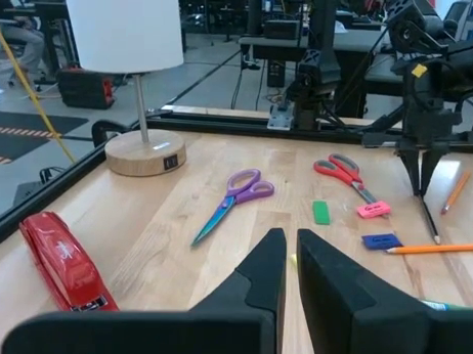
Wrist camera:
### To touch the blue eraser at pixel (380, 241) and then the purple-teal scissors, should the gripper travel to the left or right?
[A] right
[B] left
[B]

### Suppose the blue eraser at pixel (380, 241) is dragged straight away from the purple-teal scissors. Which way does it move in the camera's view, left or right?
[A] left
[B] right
[B]

